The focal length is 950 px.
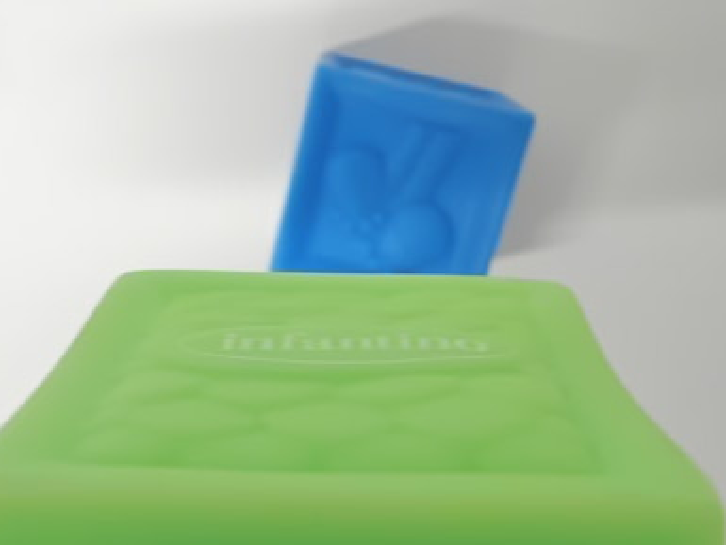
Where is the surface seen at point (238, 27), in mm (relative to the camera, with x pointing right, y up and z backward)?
(-35, 69, -268)

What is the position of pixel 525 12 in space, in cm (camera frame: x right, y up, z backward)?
(4.5, 7.2, -26.8)

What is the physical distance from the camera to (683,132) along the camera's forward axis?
10.91 inches

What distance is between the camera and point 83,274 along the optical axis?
0.29m

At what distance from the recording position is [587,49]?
27.1 cm

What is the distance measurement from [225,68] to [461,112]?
0.262 feet

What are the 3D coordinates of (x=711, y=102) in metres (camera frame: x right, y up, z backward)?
(0.099, 0.048, -0.275)

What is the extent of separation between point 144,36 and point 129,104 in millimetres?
20

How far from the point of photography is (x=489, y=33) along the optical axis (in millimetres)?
269

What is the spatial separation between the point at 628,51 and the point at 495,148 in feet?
0.23

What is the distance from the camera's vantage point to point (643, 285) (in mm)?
289

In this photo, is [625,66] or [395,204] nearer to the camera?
[395,204]

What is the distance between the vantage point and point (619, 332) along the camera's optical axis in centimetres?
29.3

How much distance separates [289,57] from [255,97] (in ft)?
0.05

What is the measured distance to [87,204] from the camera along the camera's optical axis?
28.2 centimetres

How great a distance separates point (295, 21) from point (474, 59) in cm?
5.1

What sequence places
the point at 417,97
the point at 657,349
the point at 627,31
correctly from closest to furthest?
1. the point at 417,97
2. the point at 627,31
3. the point at 657,349

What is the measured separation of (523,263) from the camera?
0.944 ft

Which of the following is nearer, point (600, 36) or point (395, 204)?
point (395, 204)

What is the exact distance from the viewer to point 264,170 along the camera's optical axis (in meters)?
0.28

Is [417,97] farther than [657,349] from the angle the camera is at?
No

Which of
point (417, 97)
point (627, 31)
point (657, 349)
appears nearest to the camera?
point (417, 97)

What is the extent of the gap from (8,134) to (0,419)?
9.0 centimetres
